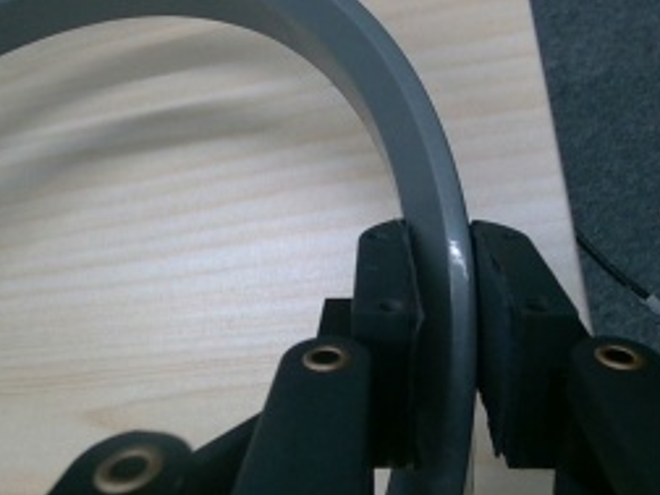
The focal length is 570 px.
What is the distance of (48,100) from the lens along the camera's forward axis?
25.6cm

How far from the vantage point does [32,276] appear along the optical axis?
211mm

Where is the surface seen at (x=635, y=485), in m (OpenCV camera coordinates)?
(0.028, 0.022, 0.050)

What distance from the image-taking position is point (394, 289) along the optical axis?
0.08 metres

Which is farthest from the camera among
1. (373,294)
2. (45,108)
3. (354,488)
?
(45,108)

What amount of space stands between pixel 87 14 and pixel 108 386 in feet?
0.38

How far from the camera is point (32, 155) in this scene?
0.24 metres

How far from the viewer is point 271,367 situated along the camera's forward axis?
16.4 centimetres

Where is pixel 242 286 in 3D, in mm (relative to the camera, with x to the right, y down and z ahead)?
(-26, 12, 180)

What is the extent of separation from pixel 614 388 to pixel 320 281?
11.5cm

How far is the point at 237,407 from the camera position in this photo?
0.533 ft

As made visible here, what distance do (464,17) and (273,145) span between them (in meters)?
0.08

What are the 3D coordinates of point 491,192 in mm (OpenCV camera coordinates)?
(48, -16, 165)

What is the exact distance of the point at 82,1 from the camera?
179 mm

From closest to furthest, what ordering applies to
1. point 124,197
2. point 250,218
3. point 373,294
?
point 373,294, point 250,218, point 124,197

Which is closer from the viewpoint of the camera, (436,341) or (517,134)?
(436,341)

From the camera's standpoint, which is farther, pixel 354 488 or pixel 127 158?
pixel 127 158

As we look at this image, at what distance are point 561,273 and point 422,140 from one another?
0.06 meters

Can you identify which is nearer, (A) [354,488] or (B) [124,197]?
(A) [354,488]

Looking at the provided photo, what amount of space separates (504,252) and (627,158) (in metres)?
0.86

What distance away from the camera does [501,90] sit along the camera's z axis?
0.18 metres

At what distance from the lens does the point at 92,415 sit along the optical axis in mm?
177

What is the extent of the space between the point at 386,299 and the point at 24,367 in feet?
0.52
